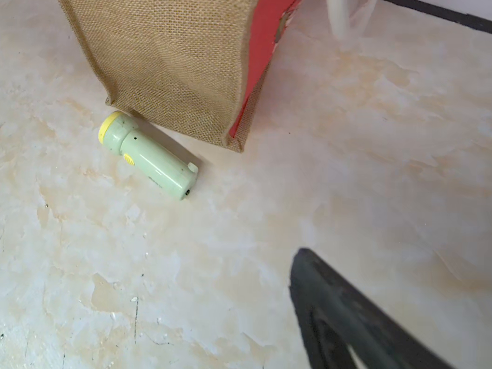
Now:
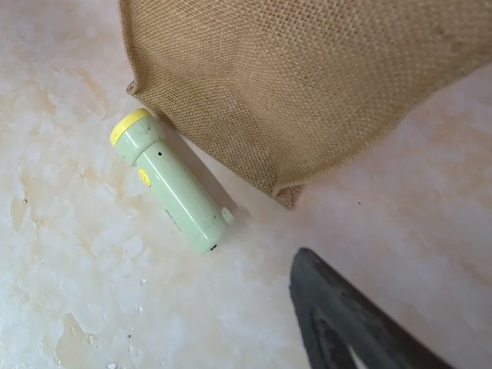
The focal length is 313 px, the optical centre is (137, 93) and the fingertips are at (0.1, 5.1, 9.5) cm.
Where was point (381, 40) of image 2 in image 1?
[217, 18]
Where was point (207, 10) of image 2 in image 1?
[128, 28]
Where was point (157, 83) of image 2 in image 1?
[125, 90]
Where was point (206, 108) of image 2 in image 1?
[161, 96]
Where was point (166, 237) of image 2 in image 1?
[156, 198]
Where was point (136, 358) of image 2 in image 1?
[150, 288]
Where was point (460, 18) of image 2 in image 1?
out of view
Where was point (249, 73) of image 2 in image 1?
[171, 60]
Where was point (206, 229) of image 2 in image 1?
[178, 180]
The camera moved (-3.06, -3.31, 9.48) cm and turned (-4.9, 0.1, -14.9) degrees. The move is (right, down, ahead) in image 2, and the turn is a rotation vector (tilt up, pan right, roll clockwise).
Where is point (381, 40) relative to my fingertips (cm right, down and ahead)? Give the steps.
Match in image 1: (217, 18)
Lens distortion: small
Corrected for the turn = (217, 18) rotated by (4.9, -0.1, 14.9) degrees = (239, 13)
Disparity in x = 239 − 381 = -142 px
Pixels from centre = 239 − 137 = 102 px
Depth = (focal length × move right − pixels from centre × move ahead) ÷ disparity = (313 × (-3.06) − 102 × 9.48) ÷ (-142) = (-957.78 − 966.96) ÷ (-142) = -1924.74 ÷ (-142) = 13.6 cm
Right of the camera ≈ 10.7 cm
Down from the camera ≈ -2.1 cm
Offset = (right, down, depth) − fingertips = (10.7, -2.1, 13.6) − (0.1, 5.1, 9.5) = (10.6, -7.2, 4.1) cm
Is that point where the fingertips would close? no
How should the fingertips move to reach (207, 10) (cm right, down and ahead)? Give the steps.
Match in image 1: (128, 28)
Lens distortion: small
Corrected for the turn = (128, 28) rotated by (4.9, -0.1, 14.9) degrees = (148, 0)
Disparity in x = 148 − 207 = -59 px
Pixels from centre = 148 − 137 = 11 px
Depth = (focal length × move right − pixels from centre × move ahead) ÷ disparity = (313 × (-3.06) − 11 × 9.48) ÷ (-59) = (-957.78 − 104.28) ÷ (-59) = -1062.06 ÷ (-59) = 18.0 cm
Right of the camera ≈ 4.0 cm
Down from the camera ≈ -4.5 cm
Offset = (right, down, depth) − fingertips = (4.0, -4.5, 18.0) − (0.1, 5.1, 9.5) = (3.9, -9.6, 8.5) cm
Is that point where the fingertips would close? no
